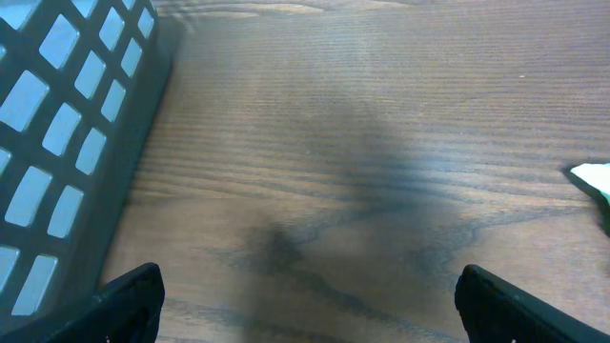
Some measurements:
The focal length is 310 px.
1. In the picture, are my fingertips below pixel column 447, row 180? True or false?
True.
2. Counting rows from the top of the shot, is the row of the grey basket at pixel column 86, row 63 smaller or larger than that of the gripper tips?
Smaller.
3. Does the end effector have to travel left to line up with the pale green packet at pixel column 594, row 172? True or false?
False.
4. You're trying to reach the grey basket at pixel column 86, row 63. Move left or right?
Left.
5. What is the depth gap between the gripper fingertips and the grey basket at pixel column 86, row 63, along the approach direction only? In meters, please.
0.101 m.
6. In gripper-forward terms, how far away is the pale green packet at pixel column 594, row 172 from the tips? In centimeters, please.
8.7 cm.
